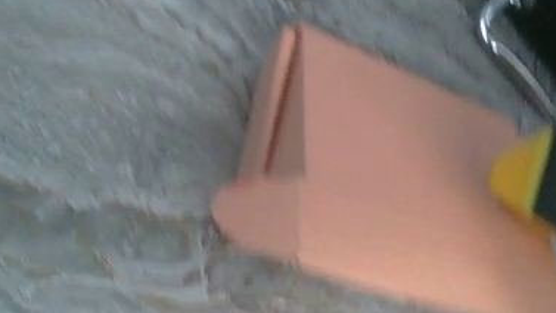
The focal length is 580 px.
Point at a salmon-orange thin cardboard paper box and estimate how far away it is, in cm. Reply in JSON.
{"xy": [359, 186], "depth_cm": 23.4}
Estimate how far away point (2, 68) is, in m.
0.257
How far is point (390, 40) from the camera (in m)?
0.368
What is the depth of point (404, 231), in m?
0.230
